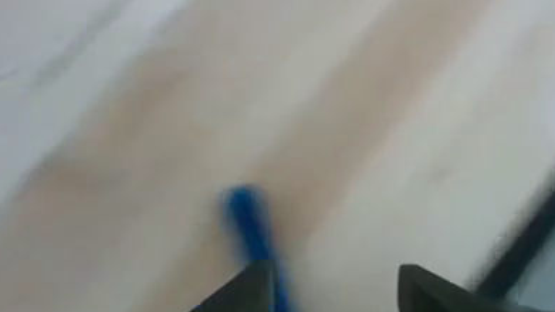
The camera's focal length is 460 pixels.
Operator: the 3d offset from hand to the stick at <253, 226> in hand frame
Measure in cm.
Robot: 2.2 centimeters left, then 0.3 centimeters up, then 2.7 centimeters forward
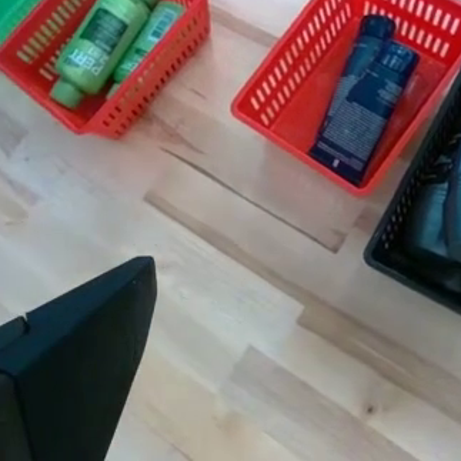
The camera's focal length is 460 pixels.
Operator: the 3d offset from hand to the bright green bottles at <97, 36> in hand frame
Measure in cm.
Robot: 15.2 centimeters left, then 5.0 centimeters up, then 28.7 centimeters forward
